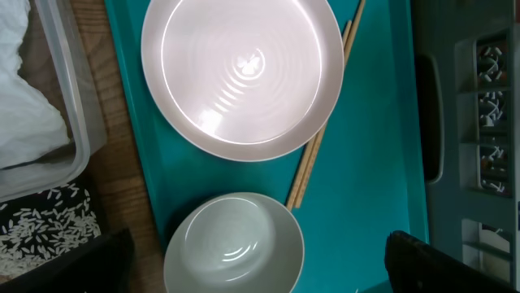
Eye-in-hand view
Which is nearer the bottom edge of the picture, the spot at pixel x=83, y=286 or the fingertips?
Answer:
the spot at pixel x=83, y=286
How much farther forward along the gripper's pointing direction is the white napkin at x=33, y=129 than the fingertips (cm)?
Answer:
roughly 11.7 cm
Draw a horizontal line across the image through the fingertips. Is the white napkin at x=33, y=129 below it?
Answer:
no
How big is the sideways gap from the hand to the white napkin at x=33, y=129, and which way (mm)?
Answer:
left 177 mm
